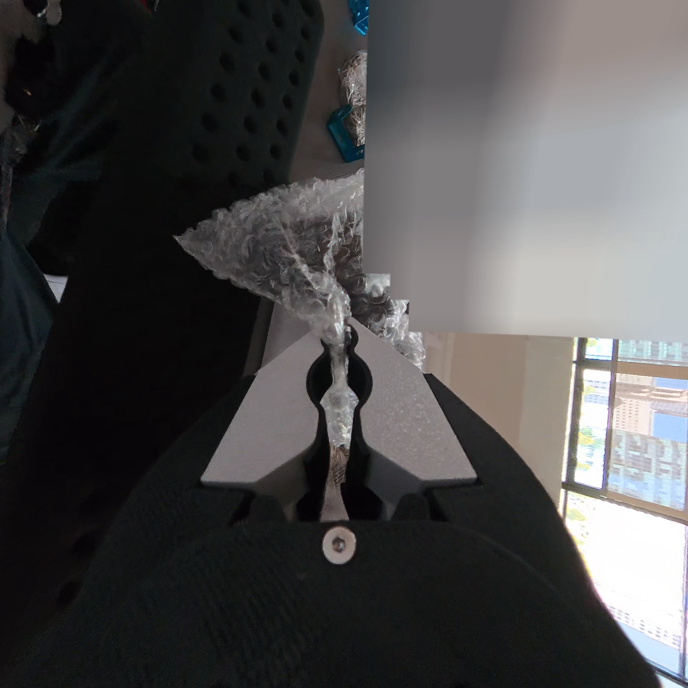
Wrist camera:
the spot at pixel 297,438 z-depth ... 7.4 cm
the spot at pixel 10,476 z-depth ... 12.4 cm
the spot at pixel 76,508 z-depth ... 13.7 cm
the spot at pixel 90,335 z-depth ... 13.7 cm
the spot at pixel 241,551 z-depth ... 4.9 cm
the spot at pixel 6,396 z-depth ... 24.9 cm
